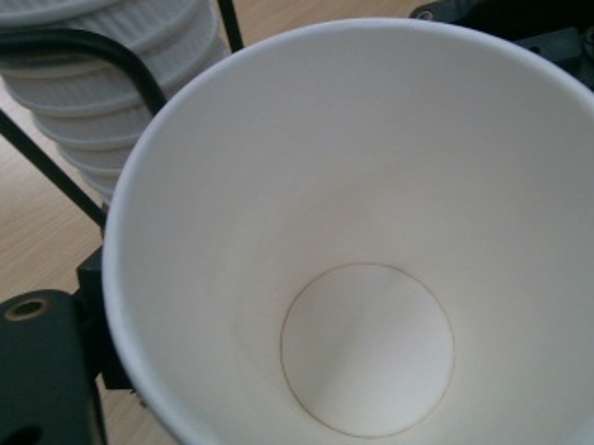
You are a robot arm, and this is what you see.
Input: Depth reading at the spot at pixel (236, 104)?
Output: 8.1cm
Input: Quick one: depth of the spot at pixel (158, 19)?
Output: 12.5cm
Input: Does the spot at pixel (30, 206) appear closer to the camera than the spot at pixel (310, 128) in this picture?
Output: No
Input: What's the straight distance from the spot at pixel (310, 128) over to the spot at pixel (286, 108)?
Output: 0.7cm
